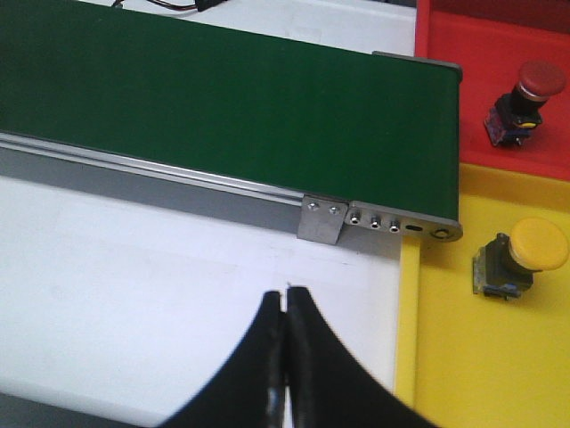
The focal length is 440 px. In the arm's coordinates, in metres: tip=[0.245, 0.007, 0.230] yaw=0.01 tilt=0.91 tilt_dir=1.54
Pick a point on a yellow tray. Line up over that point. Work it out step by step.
Yellow tray: pixel (490, 358)
Where the gripper would land: (276, 417)
Gap right in the picture: about 0.159 m
Gap up in the picture: about 0.038 m
Picture right, in the arm's axes = (cos(yaw), sin(yaw)) = (cos(0.01), sin(0.01)) = (1.000, 0.010)
Picture up, in the arm's axes = (-sin(yaw), cos(yaw)) = (-0.010, 1.000)
Move = gap right * picture right + gap up * picture up = 0.159 * (1.000, 0.010) + 0.038 * (-0.010, 1.000) = (0.159, 0.040) m
New position = tip + move = (0.245, 0.007) + (0.159, 0.040) = (0.404, 0.047) m
Distance to move = sqrt(0.159^2 + 0.040^2) = 0.164 m
Lined up before the move (within 0.02 m)? 0.164 >= 0.02, so no
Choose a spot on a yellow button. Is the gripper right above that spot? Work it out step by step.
Yellow button: pixel (539, 244)
Where the gripper would land: (276, 417)
Gap right in the picture: about 0.174 m
Gap up in the picture: about 0.095 m
Picture right, in the arm's axes = (cos(yaw), sin(yaw)) = (cos(0.01), sin(0.01)) = (1.000, 0.010)
Picture up, in the arm's axes = (-sin(yaw), cos(yaw)) = (-0.010, 1.000)
Move = gap right * picture right + gap up * picture up = 0.174 * (1.000, 0.010) + 0.095 * (-0.010, 1.000) = (0.173, 0.097) m
New position = tip + move = (0.245, 0.007) + (0.173, 0.097) = (0.418, 0.104) m
Distance to move = sqrt(0.173^2 + 0.097^2) = 0.198 m
Lined up (within 0.02 m)? 0.198 >= 0.02, so no
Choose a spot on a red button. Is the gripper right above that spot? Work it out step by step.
Red button: pixel (541, 78)
Where the gripper would land: (276, 417)
Gap right in the picture: about 0.219 m
Gap up in the picture: about 0.245 m
Picture right, in the arm's axes = (cos(yaw), sin(yaw)) = (cos(0.01), sin(0.01)) = (1.000, 0.010)
Picture up, in the arm's axes = (-sin(yaw), cos(yaw)) = (-0.010, 1.000)
Move = gap right * picture right + gap up * picture up = 0.219 * (1.000, 0.010) + 0.245 * (-0.010, 1.000) = (0.217, 0.247) m
New position = tip + move = (0.245, 0.007) + (0.217, 0.247) = (0.462, 0.254) m
Distance to move = sqrt(0.217^2 + 0.247^2) = 0.329 m
Lined up (within 0.02 m)? 0.329 >= 0.02, so no
